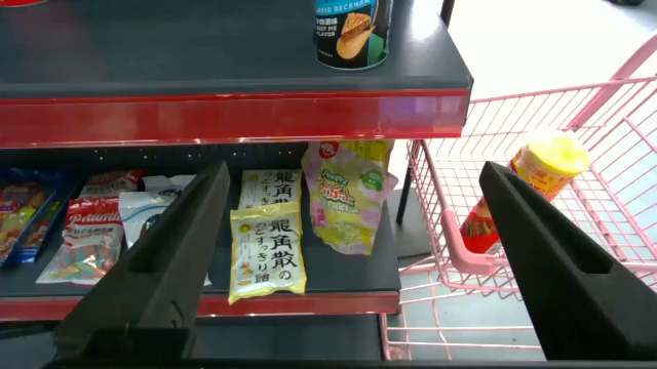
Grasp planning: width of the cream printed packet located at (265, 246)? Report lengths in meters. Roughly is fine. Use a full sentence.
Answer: The physical width of the cream printed packet located at (265, 246) comes out to 0.12 m.
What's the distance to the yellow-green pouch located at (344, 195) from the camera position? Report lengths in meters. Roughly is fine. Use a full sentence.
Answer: Seen from the camera, the yellow-green pouch located at (344, 195) lies at a depth of 0.54 m.
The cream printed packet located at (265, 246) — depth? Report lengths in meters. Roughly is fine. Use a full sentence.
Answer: The distance between the lens and the cream printed packet located at (265, 246) is 0.61 m.
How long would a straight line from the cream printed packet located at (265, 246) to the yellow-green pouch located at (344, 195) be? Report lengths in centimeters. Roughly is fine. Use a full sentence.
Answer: The straight-line distance between the cream printed packet located at (265, 246) and the yellow-green pouch located at (344, 195) is 18 cm.
